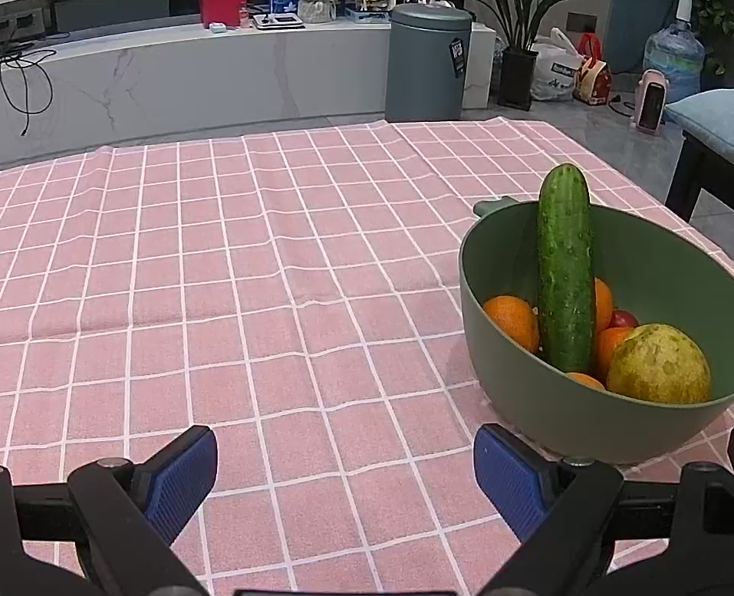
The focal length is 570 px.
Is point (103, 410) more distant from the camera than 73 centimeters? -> No.
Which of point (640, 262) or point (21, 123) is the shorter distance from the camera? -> Point (640, 262).
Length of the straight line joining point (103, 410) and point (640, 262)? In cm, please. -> 37.6 centimeters.
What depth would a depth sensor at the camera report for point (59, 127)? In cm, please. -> 154.4 centimeters.
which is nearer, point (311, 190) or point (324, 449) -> Point (324, 449).
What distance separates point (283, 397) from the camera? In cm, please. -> 33.3 centimeters.
